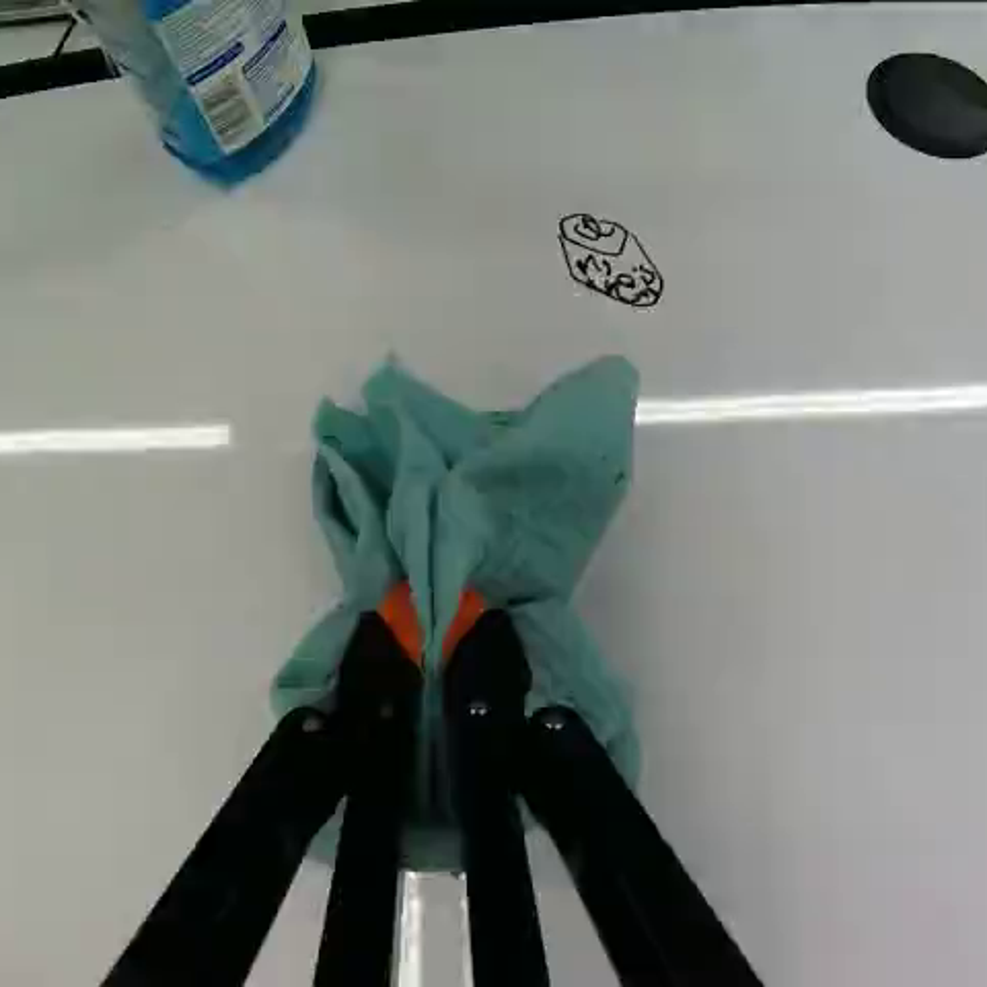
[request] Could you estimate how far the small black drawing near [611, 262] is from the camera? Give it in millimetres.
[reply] Looks like 293 millimetres.
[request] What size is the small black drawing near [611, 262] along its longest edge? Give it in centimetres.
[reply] Approximately 7.0 centimetres.
